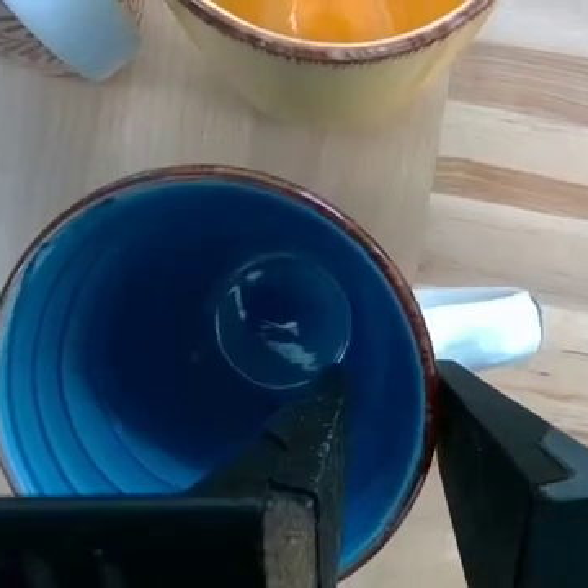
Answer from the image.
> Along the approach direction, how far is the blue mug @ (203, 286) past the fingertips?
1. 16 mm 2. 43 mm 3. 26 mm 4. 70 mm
2
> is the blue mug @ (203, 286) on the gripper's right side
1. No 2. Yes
1
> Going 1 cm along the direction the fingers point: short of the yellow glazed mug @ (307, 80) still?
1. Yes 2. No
1
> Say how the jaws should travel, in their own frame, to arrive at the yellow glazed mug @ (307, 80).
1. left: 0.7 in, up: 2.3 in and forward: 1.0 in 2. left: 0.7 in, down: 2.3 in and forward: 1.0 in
1
